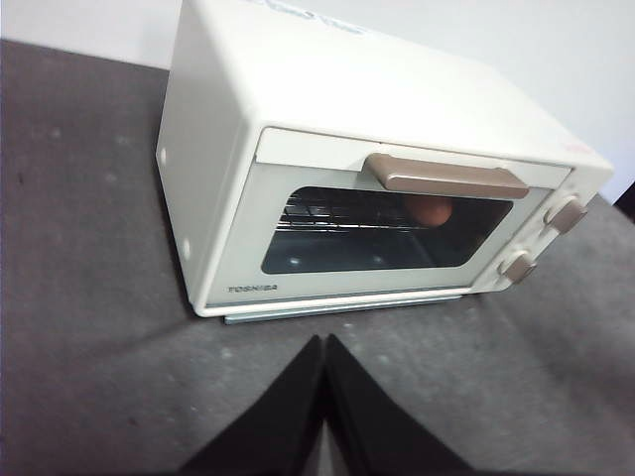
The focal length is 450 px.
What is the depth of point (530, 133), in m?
0.391
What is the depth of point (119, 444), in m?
0.286
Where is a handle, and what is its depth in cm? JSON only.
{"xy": [398, 174], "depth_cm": 27.9}
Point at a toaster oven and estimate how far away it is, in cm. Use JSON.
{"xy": [349, 168], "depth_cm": 28.8}
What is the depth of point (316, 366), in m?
0.101
